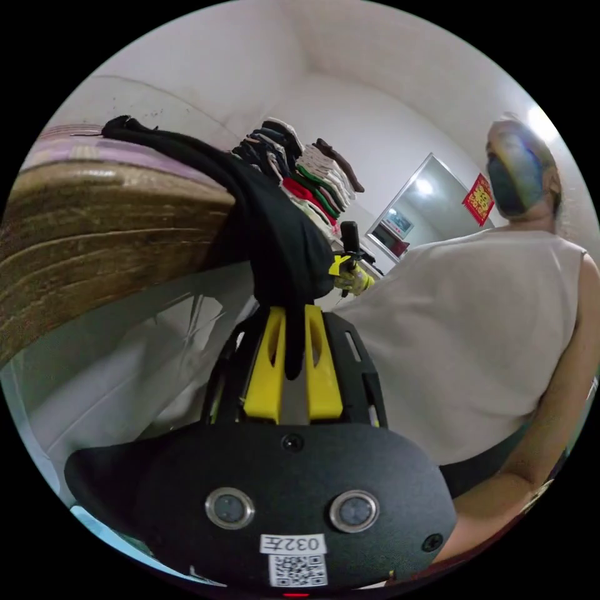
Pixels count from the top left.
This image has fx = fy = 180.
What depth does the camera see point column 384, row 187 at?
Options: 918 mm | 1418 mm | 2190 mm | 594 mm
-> 1418 mm
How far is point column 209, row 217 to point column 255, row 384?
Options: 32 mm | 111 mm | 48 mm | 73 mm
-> 111 mm
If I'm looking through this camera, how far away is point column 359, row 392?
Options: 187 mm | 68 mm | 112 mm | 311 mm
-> 68 mm
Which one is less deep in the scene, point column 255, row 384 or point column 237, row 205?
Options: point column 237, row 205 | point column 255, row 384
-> point column 255, row 384
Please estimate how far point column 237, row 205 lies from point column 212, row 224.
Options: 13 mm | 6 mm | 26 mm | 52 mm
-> 26 mm
